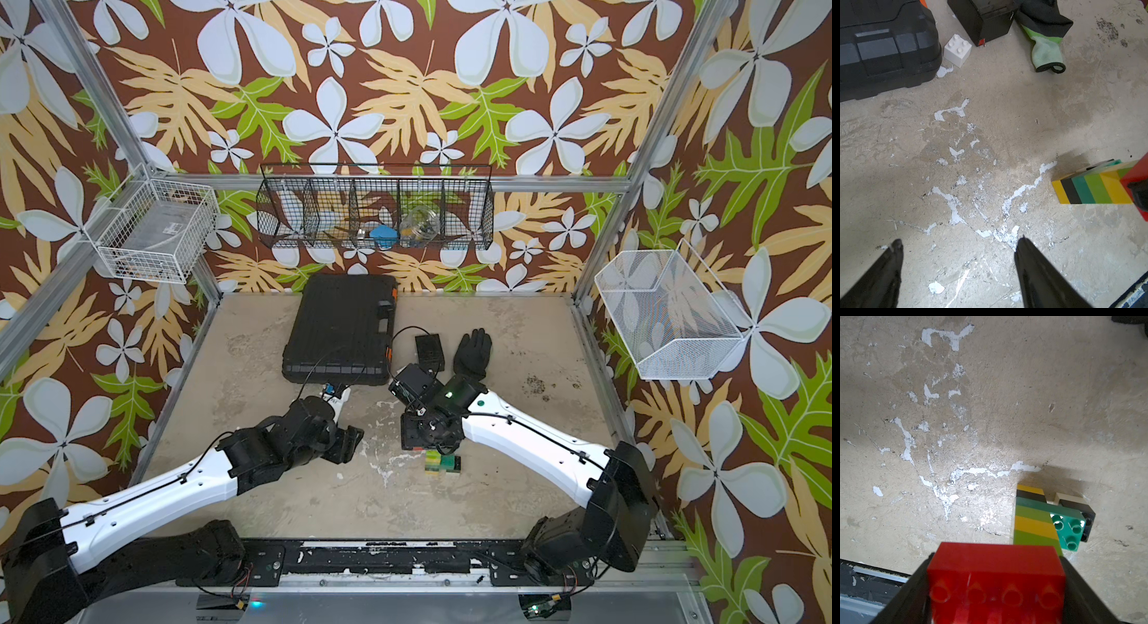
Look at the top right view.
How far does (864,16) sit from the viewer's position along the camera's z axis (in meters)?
0.154

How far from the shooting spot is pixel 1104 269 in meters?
0.272

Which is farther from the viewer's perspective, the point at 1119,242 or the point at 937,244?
the point at 1119,242

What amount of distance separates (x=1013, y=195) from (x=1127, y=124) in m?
0.261

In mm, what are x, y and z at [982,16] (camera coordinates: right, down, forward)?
(-19, -188, 250)

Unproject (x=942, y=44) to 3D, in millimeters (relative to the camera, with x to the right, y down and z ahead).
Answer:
(-85, -169, 270)

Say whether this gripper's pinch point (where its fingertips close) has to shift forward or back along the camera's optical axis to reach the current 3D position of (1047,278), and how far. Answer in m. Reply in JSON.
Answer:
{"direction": "back", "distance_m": 0.022}

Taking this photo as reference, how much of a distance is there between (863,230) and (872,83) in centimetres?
15.8

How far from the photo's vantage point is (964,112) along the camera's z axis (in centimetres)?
25.4

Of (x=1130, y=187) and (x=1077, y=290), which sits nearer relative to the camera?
(x=1130, y=187)

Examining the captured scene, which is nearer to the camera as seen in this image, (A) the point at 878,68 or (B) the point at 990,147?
(A) the point at 878,68

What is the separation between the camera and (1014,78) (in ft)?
0.989

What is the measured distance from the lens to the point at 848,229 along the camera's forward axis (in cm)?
17.0

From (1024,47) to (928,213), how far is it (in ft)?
1.021

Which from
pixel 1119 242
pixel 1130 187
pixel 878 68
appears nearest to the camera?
pixel 1130 187

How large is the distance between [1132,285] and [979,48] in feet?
1.321

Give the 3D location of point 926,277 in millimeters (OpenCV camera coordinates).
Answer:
(-78, 131, 188)

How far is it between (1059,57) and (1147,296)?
1.173 ft

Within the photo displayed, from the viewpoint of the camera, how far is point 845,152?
18.5 centimetres

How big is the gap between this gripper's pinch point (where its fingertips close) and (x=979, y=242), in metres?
0.136

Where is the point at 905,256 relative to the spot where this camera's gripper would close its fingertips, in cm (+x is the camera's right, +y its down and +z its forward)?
(-8.4, 6.2, 9.1)

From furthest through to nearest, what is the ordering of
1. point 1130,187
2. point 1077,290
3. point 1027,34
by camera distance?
1. point 1027,34
2. point 1077,290
3. point 1130,187

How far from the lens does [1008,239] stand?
23.3 cm

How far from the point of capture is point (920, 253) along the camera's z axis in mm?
192

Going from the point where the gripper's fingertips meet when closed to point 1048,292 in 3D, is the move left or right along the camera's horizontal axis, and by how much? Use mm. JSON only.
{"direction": "right", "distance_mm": 37}

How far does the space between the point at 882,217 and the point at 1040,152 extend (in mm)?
235

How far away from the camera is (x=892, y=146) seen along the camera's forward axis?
0.677 ft
